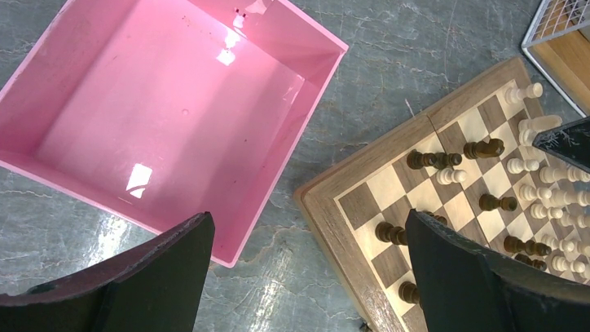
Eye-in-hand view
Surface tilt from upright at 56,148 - 89°
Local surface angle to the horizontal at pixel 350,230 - 1°
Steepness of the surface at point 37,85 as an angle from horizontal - 89°
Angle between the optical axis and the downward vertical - 18°
